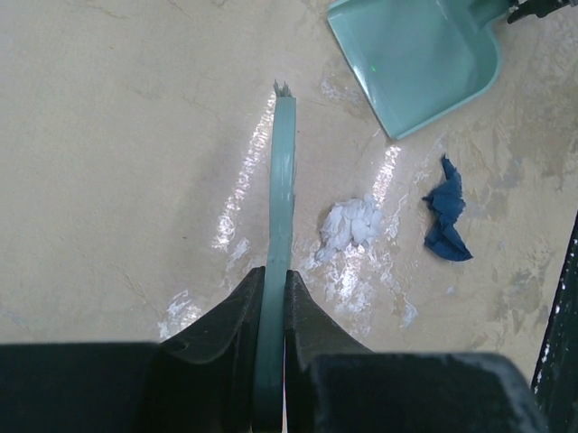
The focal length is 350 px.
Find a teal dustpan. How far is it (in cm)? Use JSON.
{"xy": [422, 58], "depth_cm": 35.2}
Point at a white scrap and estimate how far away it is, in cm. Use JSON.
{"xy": [354, 220], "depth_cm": 30.9}
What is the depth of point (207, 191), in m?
0.319
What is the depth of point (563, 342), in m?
0.344
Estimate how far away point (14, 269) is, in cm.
29.5
